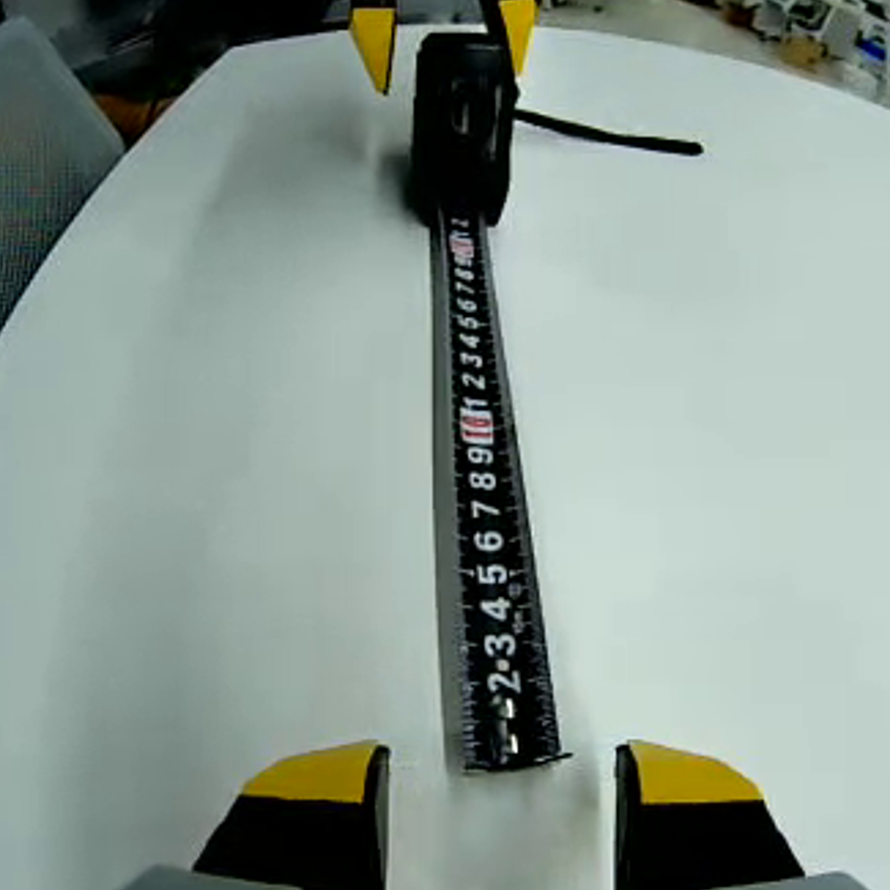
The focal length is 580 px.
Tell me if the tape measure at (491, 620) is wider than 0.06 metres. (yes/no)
No
